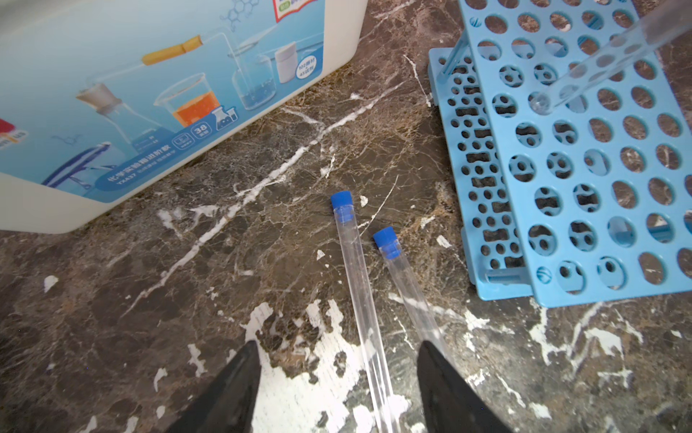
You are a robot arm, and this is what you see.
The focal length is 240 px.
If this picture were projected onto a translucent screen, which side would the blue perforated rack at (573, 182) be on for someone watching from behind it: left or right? left
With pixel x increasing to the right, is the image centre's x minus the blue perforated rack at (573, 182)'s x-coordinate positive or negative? negative
